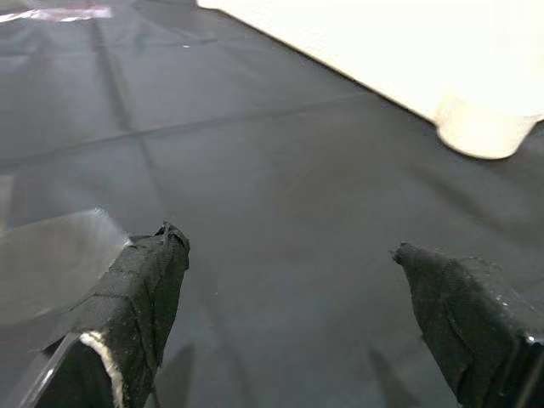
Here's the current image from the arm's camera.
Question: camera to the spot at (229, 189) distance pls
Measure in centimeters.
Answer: 21

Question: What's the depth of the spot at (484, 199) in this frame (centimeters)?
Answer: 22

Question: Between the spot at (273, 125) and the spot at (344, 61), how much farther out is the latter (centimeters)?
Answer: 7

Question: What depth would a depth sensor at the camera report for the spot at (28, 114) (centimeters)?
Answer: 26

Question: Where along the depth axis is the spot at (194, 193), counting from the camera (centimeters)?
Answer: 21

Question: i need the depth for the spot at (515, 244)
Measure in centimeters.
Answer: 19

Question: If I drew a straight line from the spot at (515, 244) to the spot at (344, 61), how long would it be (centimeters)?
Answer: 23

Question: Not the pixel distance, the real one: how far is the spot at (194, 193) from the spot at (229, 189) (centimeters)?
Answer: 2

